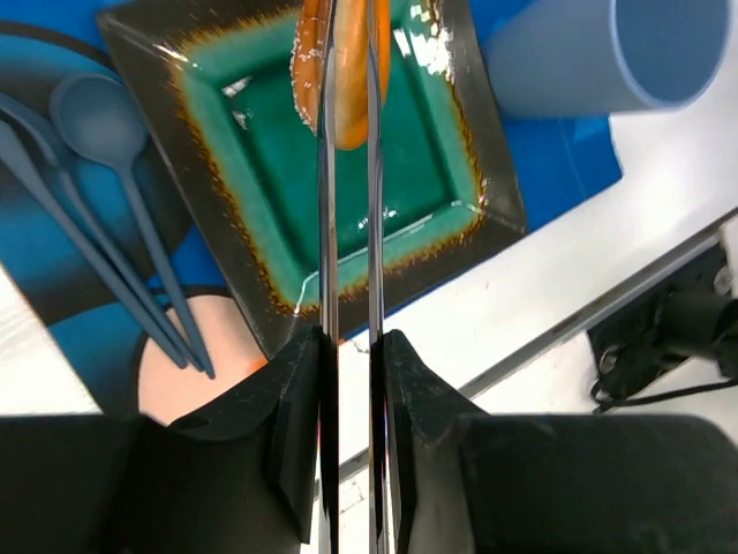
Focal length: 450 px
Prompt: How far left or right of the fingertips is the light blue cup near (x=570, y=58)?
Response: Right: 107 mm

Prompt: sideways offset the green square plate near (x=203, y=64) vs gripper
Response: Left: 82 mm

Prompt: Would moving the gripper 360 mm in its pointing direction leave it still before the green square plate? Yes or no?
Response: No

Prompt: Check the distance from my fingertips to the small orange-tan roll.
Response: ~101 mm

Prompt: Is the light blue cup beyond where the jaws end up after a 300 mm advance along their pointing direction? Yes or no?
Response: No

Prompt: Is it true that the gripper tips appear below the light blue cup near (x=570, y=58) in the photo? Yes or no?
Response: Yes

